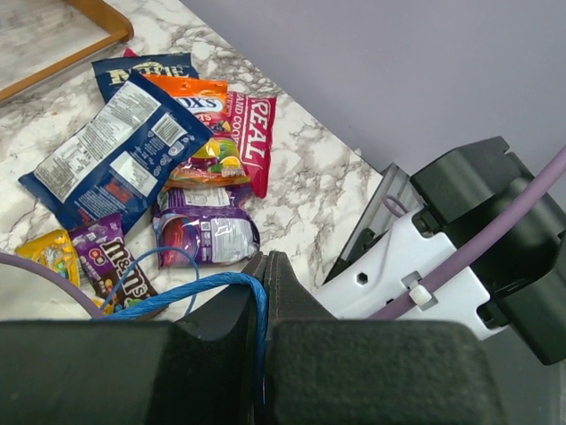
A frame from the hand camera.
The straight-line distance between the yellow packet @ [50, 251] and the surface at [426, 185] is 36.5cm.
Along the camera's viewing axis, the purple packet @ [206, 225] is 44.9cm out.
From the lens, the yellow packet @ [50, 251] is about 35.6cm away.
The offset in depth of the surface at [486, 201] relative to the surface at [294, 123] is -52.8cm.
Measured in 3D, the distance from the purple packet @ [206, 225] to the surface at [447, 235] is 34.0cm.
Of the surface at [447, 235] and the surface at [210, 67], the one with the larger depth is the surface at [210, 67].
